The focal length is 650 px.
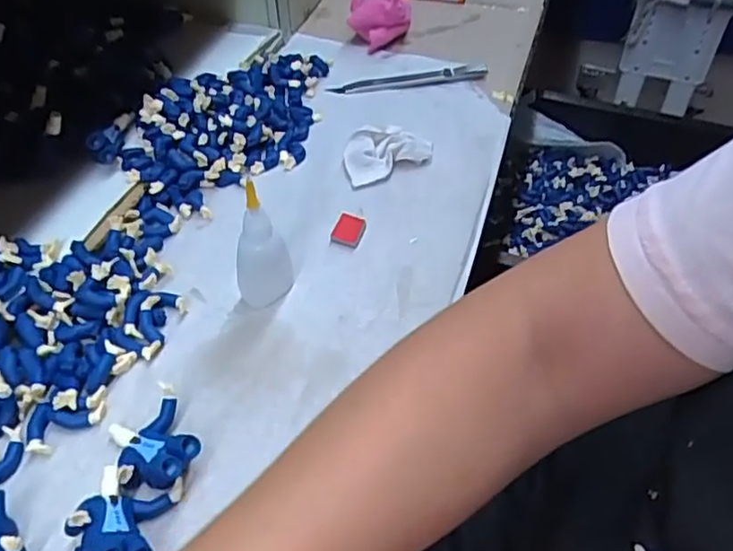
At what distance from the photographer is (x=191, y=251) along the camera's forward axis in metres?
0.430

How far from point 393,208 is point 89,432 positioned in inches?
9.19

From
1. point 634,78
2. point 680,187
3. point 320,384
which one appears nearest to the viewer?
point 680,187

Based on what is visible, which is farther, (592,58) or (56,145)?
(592,58)

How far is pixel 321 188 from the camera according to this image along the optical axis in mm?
465

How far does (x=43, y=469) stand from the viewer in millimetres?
333

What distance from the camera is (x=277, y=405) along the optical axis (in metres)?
0.360

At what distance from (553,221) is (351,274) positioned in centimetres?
40.9

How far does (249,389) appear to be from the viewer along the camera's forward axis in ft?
1.198

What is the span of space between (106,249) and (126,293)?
0.052 m

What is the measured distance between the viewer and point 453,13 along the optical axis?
0.629 meters

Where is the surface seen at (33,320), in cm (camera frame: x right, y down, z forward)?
(-18.6, 2.5, 36.7)

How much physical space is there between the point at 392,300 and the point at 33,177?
271 mm

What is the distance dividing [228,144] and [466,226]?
185 millimetres

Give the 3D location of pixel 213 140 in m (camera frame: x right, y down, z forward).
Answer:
(-0.110, -0.098, 0.470)

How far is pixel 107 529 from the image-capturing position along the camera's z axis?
0.966ft

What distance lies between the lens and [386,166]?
0.478m

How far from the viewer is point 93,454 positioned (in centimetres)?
33.7

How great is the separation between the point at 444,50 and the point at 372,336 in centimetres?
36.6

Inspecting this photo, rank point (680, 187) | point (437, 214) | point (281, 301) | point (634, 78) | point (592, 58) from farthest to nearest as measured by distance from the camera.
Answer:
point (592, 58) > point (634, 78) > point (437, 214) > point (281, 301) > point (680, 187)

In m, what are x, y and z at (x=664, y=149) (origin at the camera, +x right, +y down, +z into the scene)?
(0.371, -0.157, 0.809)
